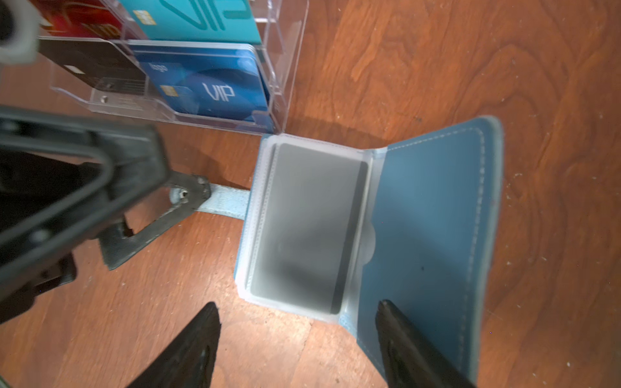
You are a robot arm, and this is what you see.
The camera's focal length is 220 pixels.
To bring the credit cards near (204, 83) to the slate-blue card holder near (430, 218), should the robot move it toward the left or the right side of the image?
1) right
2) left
1) right
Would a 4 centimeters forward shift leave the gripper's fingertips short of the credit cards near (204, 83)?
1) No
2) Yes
2) Yes
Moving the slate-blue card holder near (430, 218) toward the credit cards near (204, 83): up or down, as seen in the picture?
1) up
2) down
1) up
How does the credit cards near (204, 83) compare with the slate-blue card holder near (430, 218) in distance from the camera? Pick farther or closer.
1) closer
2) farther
2) farther
